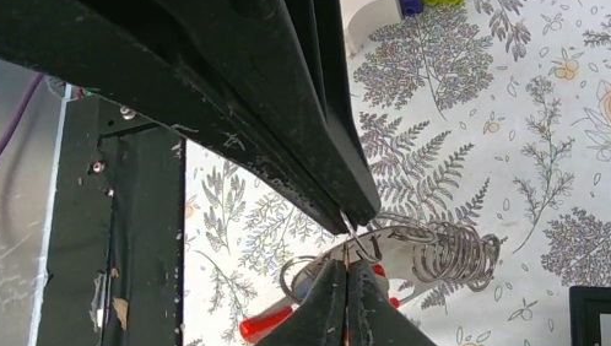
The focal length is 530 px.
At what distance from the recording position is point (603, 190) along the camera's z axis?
0.322 metres

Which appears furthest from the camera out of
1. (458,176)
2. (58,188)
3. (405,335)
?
(58,188)

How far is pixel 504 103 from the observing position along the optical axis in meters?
0.370

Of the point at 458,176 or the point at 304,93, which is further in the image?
the point at 458,176

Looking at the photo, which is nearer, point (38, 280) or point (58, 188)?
point (38, 280)

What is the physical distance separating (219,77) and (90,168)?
0.392 m

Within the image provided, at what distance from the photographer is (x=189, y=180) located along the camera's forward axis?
43.3 cm

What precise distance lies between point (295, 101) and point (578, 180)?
0.279m

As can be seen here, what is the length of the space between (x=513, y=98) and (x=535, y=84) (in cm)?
1.9

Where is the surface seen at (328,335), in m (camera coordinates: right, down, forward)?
(0.004, 0.028, 0.088)

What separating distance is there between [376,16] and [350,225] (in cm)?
30.6

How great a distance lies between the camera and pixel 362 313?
0.325 ft

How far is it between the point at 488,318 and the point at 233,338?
0.172m

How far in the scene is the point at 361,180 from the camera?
0.144m

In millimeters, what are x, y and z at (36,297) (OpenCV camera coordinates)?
(-212, 99, 432)

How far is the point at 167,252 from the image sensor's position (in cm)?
41.1

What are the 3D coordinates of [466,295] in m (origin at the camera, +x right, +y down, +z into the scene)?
(0.102, 0.077, 0.323)

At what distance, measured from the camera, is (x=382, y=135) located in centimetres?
39.2

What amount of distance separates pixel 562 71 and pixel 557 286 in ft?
0.508

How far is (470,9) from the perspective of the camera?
0.413 m

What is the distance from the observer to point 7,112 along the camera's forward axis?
1.766 feet

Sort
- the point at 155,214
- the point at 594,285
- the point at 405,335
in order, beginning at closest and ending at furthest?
1. the point at 405,335
2. the point at 594,285
3. the point at 155,214
